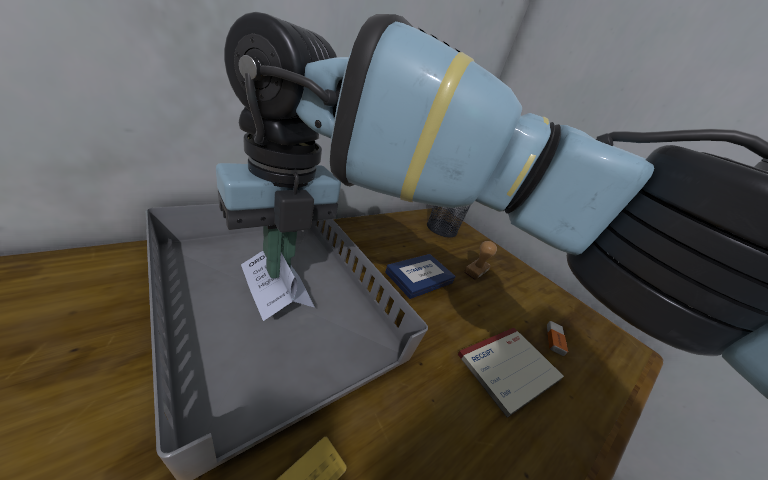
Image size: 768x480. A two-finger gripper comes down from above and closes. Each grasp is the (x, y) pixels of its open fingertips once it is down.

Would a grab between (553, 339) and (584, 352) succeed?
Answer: No

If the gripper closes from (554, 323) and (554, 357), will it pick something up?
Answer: Yes

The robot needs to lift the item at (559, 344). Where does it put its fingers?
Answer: [[541, 332], [568, 345]]

